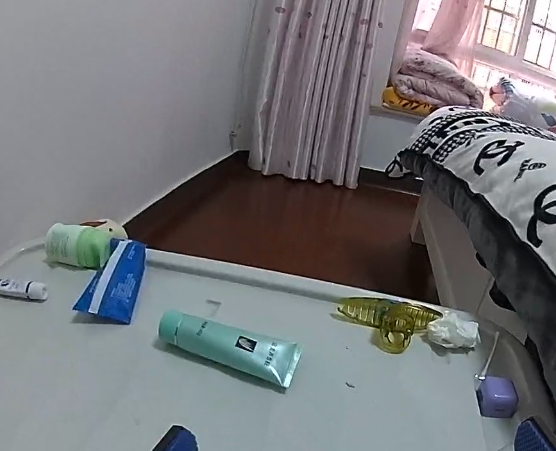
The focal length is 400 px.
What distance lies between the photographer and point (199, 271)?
0.429 m

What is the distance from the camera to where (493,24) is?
219.6cm

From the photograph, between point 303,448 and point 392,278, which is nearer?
point 303,448

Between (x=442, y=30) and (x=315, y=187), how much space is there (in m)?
1.338

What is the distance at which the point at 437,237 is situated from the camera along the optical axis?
43.19 inches

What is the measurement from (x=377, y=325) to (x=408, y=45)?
2.141 metres

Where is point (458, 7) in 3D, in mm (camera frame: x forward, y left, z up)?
(2082, -1032, 1484)

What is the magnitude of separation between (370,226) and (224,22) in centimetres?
111.5

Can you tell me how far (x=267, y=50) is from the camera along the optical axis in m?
1.876

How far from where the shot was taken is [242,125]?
6.834 ft

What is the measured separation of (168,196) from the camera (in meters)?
1.482

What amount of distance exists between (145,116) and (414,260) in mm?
1069

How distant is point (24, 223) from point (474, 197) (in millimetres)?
894

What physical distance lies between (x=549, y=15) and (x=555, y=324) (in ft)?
9.553

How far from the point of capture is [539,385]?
0.276 m

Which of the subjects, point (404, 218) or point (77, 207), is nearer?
point (77, 207)

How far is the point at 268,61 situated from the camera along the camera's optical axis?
188.8cm

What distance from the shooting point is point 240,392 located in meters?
0.278

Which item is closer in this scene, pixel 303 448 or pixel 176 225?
pixel 303 448

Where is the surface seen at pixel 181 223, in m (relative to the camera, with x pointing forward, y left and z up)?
(1.493, 0.372, 0.020)

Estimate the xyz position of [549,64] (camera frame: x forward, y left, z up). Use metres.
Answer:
(2.160, -1.782, 1.282)

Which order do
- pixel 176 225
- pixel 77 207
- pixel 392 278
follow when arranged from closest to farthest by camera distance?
pixel 77 207 < pixel 392 278 < pixel 176 225

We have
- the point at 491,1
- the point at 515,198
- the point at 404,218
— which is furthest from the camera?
the point at 491,1
